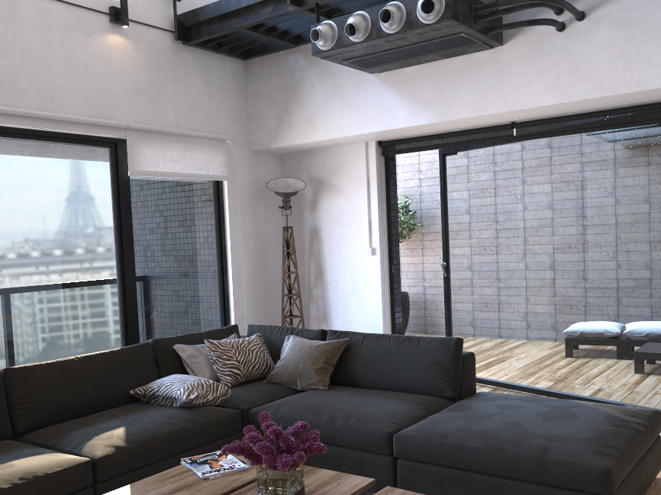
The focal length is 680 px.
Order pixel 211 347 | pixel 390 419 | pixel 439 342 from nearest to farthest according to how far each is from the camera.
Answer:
pixel 390 419
pixel 439 342
pixel 211 347

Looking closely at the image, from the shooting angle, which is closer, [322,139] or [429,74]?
[429,74]

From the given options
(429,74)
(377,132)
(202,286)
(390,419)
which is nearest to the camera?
(390,419)

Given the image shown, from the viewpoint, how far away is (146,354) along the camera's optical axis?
4.19m

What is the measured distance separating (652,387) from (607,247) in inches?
39.5

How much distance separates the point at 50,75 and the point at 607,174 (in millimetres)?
3774

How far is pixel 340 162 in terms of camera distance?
5.65 metres

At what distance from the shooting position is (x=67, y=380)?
3.72 metres

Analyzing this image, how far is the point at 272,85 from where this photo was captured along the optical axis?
5.53m

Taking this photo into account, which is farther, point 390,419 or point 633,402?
point 633,402

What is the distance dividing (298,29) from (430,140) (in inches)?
50.8

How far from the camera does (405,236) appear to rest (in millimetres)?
8765

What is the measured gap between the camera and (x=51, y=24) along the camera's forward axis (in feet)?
14.1

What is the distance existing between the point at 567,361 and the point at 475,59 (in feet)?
7.68

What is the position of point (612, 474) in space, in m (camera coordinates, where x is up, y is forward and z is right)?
(-0.90, 2.66, 1.12)

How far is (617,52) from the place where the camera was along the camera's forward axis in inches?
156

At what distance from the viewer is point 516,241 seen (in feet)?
17.8

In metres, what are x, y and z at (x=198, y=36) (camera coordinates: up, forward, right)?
(1.55, 5.04, -0.97)

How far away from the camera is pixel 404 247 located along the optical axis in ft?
29.5

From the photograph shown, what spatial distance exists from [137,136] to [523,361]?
3.43 meters

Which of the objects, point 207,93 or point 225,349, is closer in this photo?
point 225,349

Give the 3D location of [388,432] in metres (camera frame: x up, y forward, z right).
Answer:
(-0.90, 3.27, 0.28)

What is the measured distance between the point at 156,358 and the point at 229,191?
1708 mm
